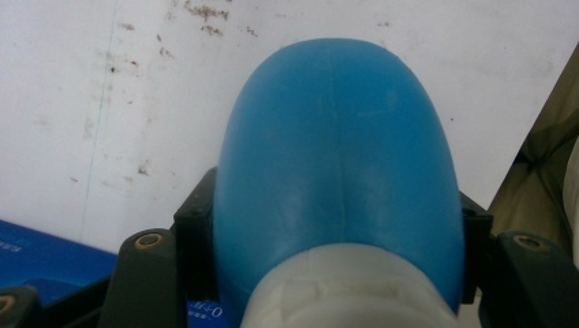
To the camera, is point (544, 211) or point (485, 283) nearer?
point (485, 283)

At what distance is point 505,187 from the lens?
0.351m

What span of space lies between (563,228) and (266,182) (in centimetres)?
38.5

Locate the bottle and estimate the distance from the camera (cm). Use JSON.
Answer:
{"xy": [333, 149], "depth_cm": 7.1}

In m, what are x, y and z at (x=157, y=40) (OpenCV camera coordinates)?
(-0.092, -0.086, 0.204)

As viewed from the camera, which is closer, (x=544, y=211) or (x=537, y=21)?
(x=537, y=21)

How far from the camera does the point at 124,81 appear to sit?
0.212 metres

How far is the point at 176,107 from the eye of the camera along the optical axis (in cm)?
21.5

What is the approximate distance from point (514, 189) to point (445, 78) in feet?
0.759

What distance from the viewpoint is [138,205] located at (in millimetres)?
235

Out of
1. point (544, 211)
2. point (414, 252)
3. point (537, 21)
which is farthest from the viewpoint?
point (544, 211)

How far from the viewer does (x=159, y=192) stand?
231mm

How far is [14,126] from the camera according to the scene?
0.226 m

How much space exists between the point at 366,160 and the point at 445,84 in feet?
0.549

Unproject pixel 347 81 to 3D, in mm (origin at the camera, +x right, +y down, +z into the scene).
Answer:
(15, -22, 79)

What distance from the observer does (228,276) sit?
0.071 meters

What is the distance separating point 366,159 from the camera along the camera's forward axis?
2.76 inches

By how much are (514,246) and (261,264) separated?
57 millimetres
